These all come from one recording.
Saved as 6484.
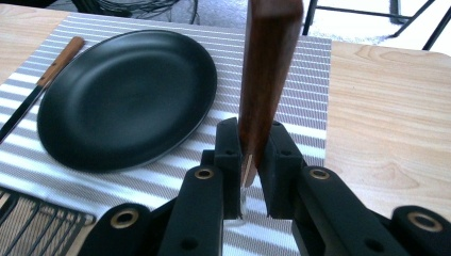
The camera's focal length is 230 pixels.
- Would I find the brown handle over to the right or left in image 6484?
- Left.
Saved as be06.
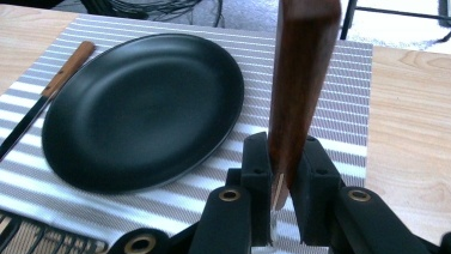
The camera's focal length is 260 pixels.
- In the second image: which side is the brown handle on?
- Left.
